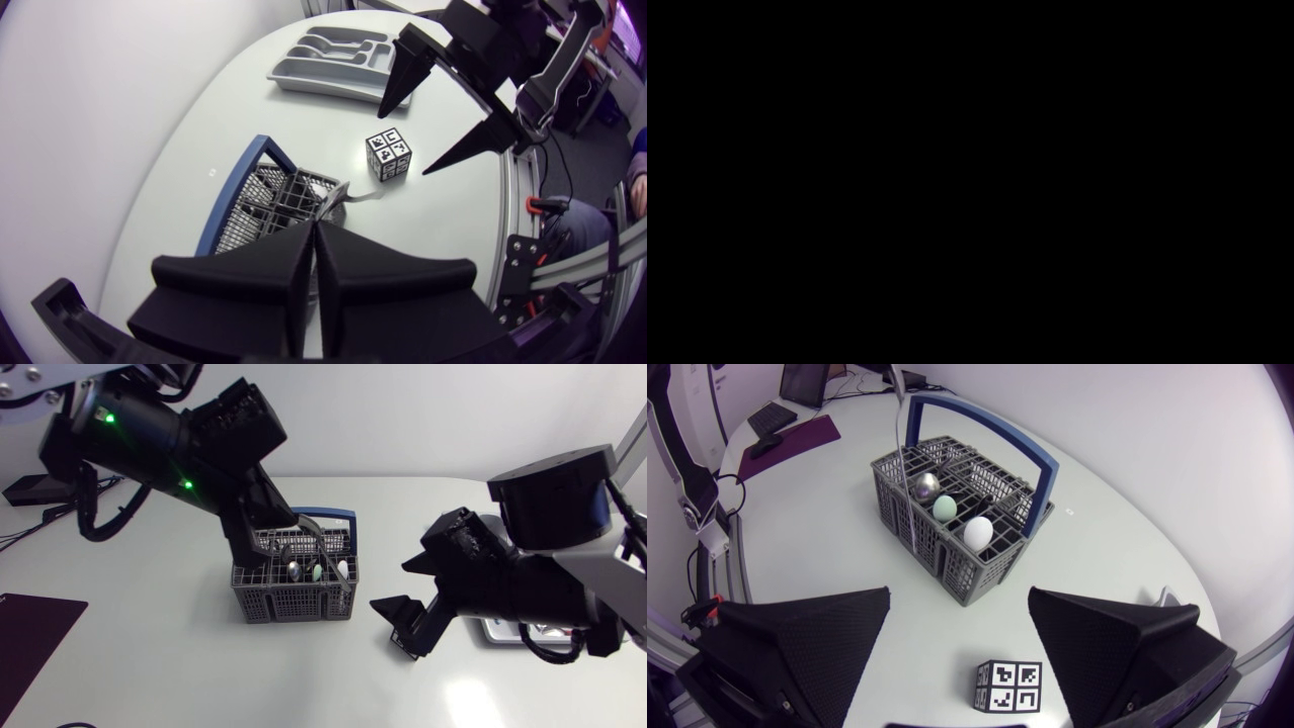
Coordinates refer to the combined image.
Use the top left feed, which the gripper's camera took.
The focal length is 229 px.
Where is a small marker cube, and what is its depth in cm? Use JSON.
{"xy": [390, 152], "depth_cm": 36.2}
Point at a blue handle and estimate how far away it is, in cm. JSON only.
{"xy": [235, 192], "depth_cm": 20.5}
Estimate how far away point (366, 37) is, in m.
0.611
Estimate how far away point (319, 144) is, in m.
0.478
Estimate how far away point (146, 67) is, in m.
0.495
